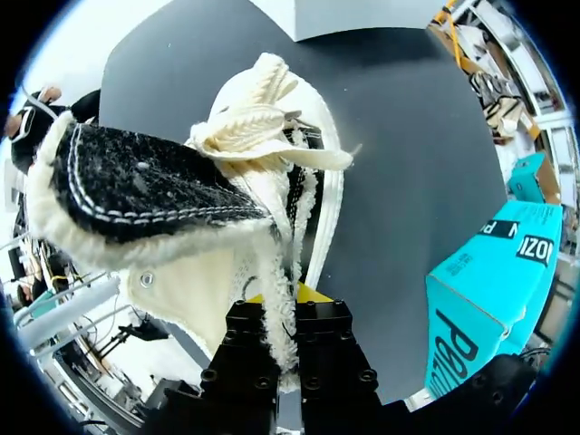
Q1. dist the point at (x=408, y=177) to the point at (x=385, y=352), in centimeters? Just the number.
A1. 27.3

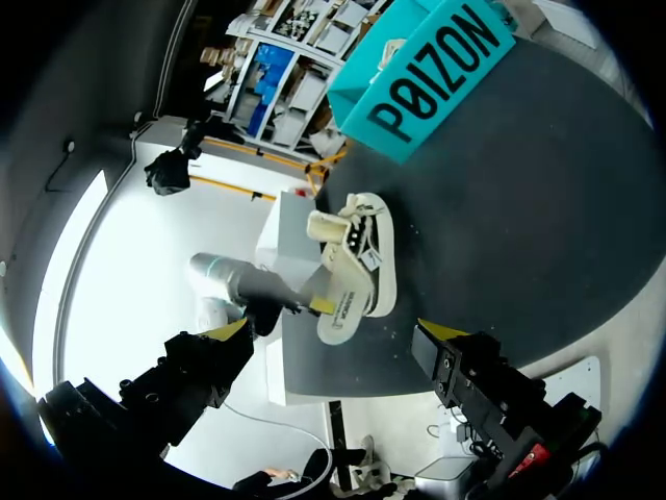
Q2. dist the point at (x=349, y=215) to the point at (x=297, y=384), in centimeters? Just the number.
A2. 61.0

